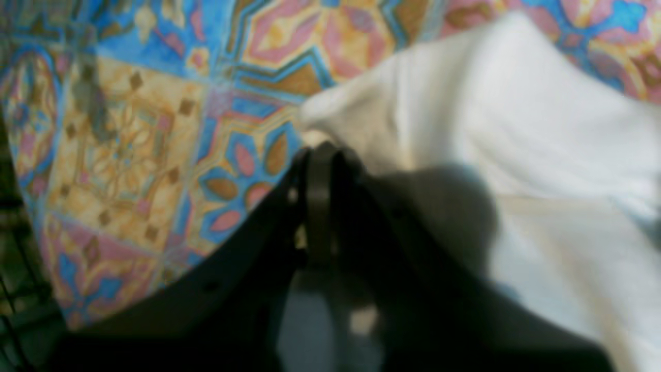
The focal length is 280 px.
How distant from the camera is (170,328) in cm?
4.6

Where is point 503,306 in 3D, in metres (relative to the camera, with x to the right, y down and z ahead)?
(0.032, 0.022, 0.052)

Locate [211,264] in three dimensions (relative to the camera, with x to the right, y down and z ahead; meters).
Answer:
(-0.027, 0.018, 0.063)

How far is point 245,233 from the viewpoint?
0.243 feet

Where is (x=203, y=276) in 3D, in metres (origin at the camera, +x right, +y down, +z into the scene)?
(-0.027, 0.019, 0.059)

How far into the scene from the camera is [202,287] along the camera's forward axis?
57 millimetres

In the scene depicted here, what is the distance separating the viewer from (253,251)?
0.068 m

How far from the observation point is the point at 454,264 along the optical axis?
2.51 inches

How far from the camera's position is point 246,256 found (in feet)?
0.218

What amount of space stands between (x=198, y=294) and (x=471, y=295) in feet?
0.174

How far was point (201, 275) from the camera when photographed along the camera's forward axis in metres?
0.060

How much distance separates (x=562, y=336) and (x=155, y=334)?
0.217 ft

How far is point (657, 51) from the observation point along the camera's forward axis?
8.3 centimetres

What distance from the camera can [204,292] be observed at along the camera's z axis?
0.055 m
